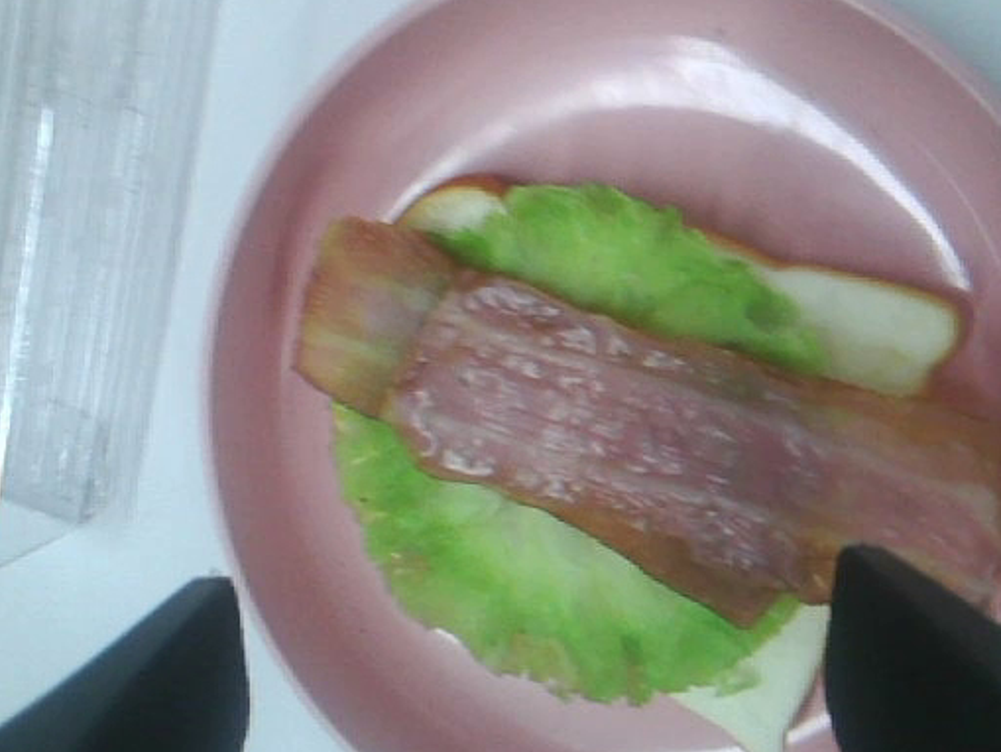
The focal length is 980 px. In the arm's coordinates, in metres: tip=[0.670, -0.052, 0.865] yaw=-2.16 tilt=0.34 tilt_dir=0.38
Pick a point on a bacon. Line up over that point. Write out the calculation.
Bacon: pixel (728, 471)
Going straight down, the gripper lands at: (627, 452)
Gap right in the picture ≈ 0.022 m
Gap up in the picture ≈ -0.002 m
Picture right, in the arm's axes = (cos(yaw), sin(yaw)) = (cos(-2.16), sin(-2.16)) = (-0.556, -0.831)
Picture up, in the arm's axes = (-sin(yaw), cos(yaw)) = (0.831, -0.556)
Move = gap right * picture right + gap up * picture up = 0.022 * (-0.556, -0.831) + (-0.002) * (0.831, -0.556) = (-0.014, -0.017) m
Goal = tip + move = (0.670, -0.052) + (-0.014, -0.017) = (0.656, -0.069) m
Distance to move = sqrt((-0.014)^2 + (-0.017)^2) = 0.022 m
Lined up to begin with (within 0.02 m)? 0.022 >= 0.02, so no
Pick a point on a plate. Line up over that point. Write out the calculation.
Plate: pixel (710, 79)
Going straight down, the gripper lands at: (627, 452)
Gap right in the picture ≈ 0.012 m
Gap up in the picture ≈ 0.080 m
Picture right, in the arm's axes = (cos(yaw), sin(yaw)) = (cos(-2.16), sin(-2.16)) = (-0.556, -0.831)
Picture up, in the arm's axes = (-sin(yaw), cos(yaw)) = (0.831, -0.556)
Move = gap right * picture right + gap up * picture up = 0.012 * (-0.556, -0.831) + 0.080 * (0.831, -0.556) = (0.060, -0.054) m
Goal = tip + move = (0.670, -0.052) + (0.060, -0.054) = (0.730, -0.106) m
Distance to move = sqrt(0.060^2 + (-0.054)^2) = 0.081 m
Lined up to begin with (within 0.02 m)? 0.081 >= 0.02, so no
